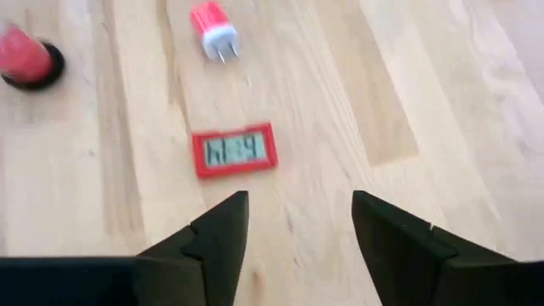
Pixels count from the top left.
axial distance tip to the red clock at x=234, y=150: 105 millimeters
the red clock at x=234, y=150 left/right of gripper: Left
